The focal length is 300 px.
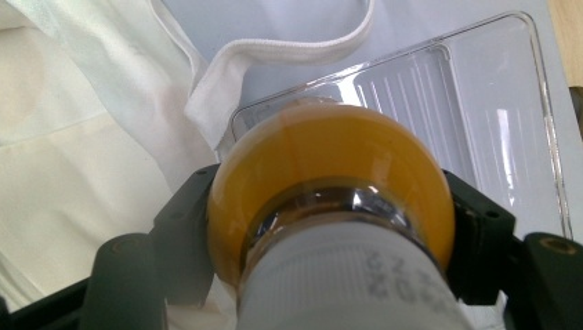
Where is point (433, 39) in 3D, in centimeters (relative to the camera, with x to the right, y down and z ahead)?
(10.3, -9.2, 21.8)

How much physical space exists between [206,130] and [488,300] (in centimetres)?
13.1

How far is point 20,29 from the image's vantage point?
8.59 inches

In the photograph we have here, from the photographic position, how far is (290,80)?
0.737 feet

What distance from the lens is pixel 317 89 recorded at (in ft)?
0.741

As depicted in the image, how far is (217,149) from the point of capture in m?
0.156

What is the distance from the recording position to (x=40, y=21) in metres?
0.168

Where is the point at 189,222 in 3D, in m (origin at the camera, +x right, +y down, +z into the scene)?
(-0.026, 0.015, 0.077)

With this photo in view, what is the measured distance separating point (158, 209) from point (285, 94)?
0.140 m

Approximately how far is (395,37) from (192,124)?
0.523 feet

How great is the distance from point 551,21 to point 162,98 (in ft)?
0.899

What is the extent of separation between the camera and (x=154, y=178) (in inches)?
9.54

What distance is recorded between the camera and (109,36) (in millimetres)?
159

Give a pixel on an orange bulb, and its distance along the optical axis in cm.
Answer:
[330,171], 7.2 cm

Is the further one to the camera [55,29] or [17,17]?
[17,17]

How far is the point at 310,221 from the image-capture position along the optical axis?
0.063m

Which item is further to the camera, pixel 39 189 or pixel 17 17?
pixel 39 189

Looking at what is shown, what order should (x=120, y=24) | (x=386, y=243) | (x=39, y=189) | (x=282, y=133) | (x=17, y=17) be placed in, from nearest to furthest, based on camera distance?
(x=386, y=243) < (x=282, y=133) < (x=120, y=24) < (x=17, y=17) < (x=39, y=189)
